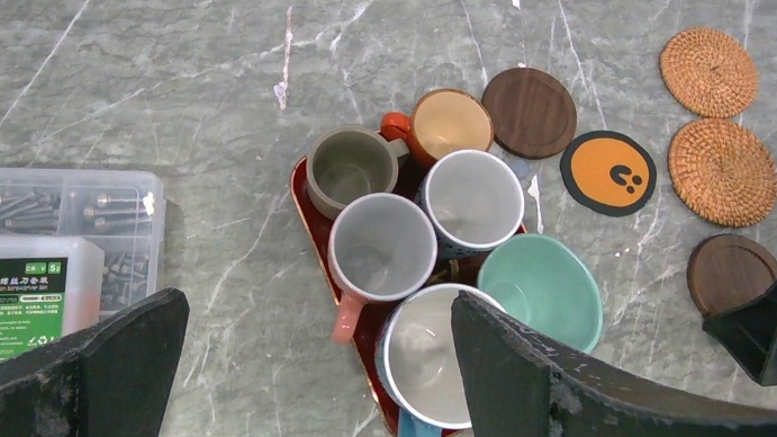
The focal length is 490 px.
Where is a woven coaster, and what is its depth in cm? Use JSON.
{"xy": [710, 73], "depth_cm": 47.2}
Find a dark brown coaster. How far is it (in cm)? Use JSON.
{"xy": [527, 101], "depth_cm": 44.1}
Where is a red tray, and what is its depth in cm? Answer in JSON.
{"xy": [454, 271], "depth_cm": 39.2}
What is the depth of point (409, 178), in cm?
38.4
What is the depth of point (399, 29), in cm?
45.3
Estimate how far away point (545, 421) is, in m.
0.082
